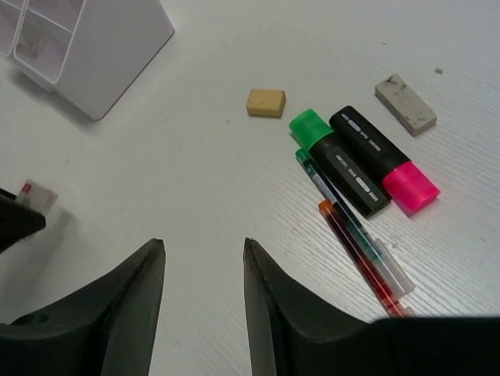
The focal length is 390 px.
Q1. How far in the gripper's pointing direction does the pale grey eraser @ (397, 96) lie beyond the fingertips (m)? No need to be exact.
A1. approximately 0.19 m

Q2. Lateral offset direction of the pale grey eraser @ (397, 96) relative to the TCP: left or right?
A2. right

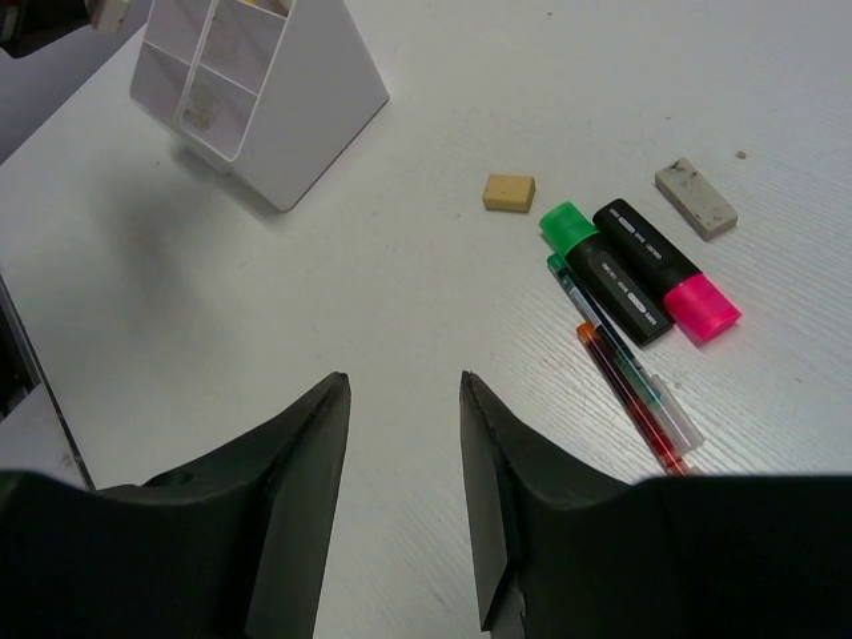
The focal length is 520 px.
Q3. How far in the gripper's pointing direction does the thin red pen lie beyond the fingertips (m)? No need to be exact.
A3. approximately 0.06 m

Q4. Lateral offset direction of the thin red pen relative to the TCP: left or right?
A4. right

